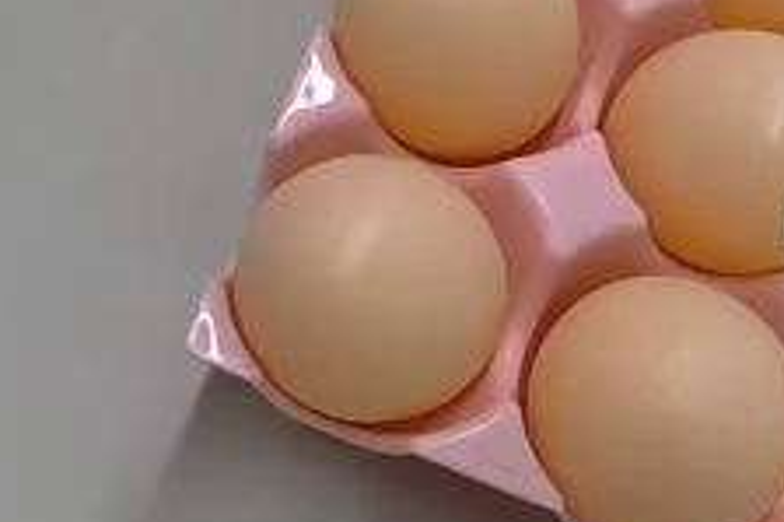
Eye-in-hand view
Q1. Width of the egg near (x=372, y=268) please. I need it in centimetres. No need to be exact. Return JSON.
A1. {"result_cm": 4}

